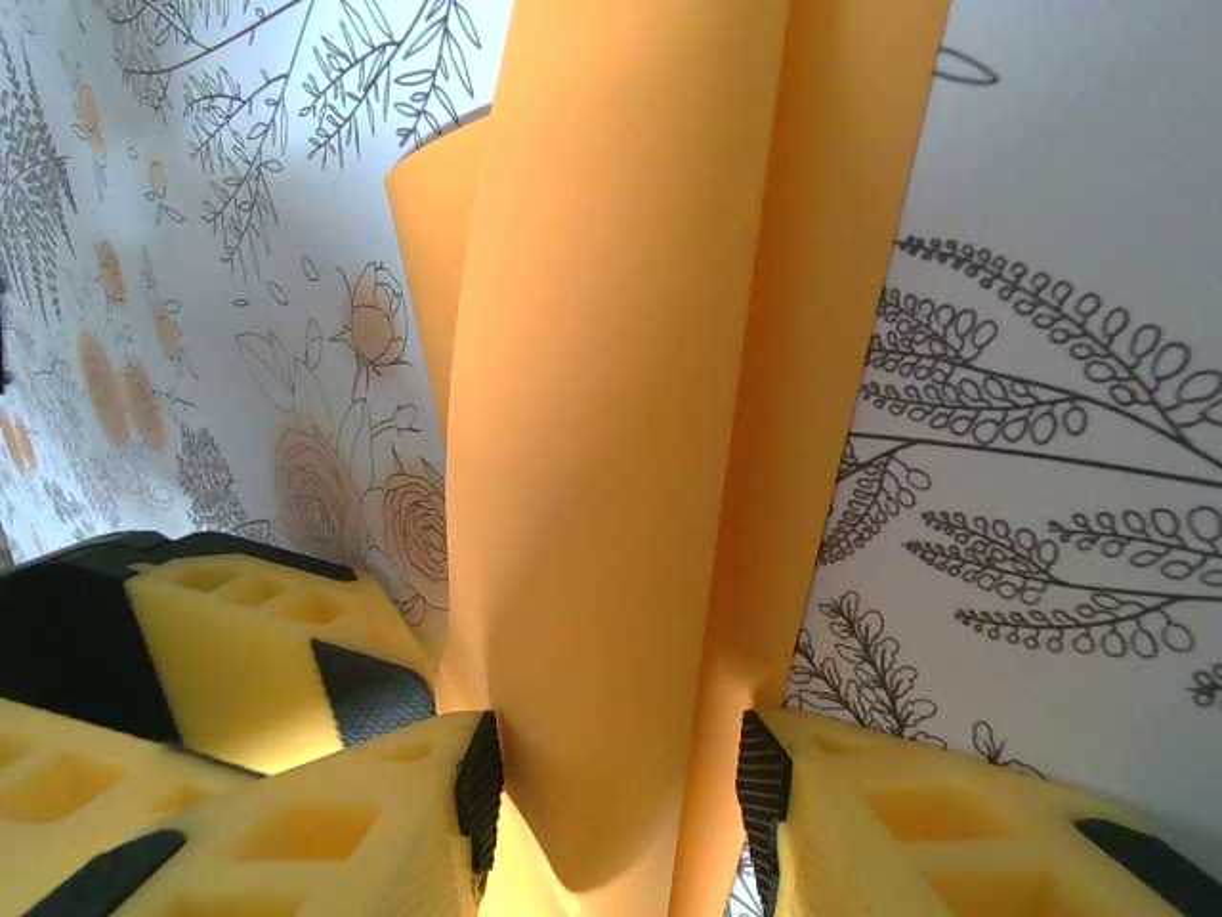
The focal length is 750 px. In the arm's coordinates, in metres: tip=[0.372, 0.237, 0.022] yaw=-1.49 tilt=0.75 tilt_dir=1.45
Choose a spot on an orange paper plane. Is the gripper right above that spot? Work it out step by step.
Orange paper plane: pixel (631, 381)
Going straight down, the gripper lands at: (626, 742)
Offset right in the picture ≈ 0.003 m
Offset up in the picture ≈ 0.047 m
Picture right, in the arm's axes = (cos(yaw), sin(yaw)) = (cos(-1.49), sin(-1.49)) = (0.081, -0.997)
Picture up, in the arm's axes = (-sin(yaw), cos(yaw)) = (0.997, 0.081)
Move = offset right × picture right + offset up × picture up = 0.003 × (0.081, -0.997) + 0.047 × (0.997, 0.081) = (0.047, 0.001) m
Target = tip + move = (0.372, 0.237) + (0.047, 0.001) = (0.419, 0.238) m
Length of the move = √(0.047² + 0.001²) = 0.047 m
Lined up (within 0.02 m)? 0.047 ≥ 0.02, so no
